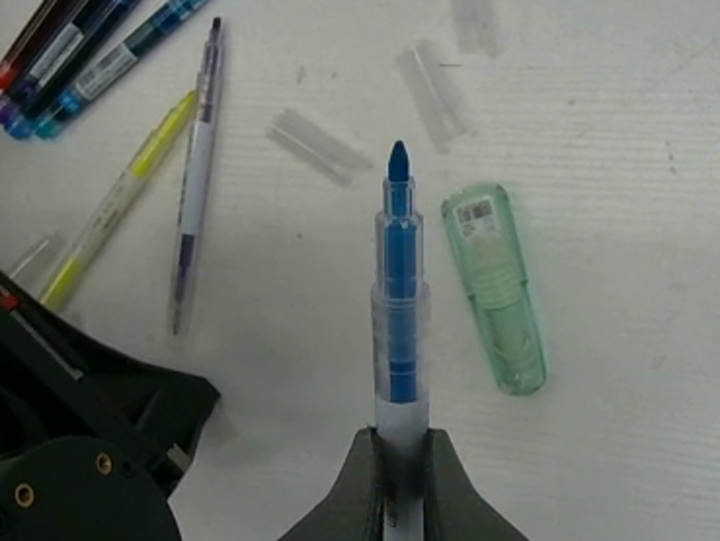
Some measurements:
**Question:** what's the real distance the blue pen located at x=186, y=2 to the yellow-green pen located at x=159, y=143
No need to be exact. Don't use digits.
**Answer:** six centimetres

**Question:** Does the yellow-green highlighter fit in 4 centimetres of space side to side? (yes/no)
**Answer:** yes

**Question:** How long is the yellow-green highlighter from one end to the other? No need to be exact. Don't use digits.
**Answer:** eight centimetres

